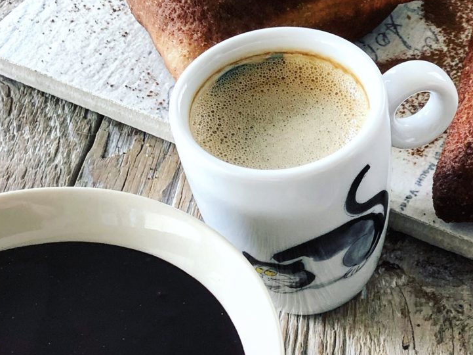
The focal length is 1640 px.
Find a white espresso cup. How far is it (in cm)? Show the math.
Position in the image: (321, 194)
Opposite edges: (266, 286), (363, 50)
Apparent size = √((363 - 266)² + (286 - 50)²) = 255 px
Actual size ≈ 6.4 cm
Distance = focal length × actual size / apparent size = 1640 × 6.4 / 255 = 41.2 cm
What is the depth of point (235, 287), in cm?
38.3
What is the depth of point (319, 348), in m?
0.434
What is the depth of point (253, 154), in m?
0.410
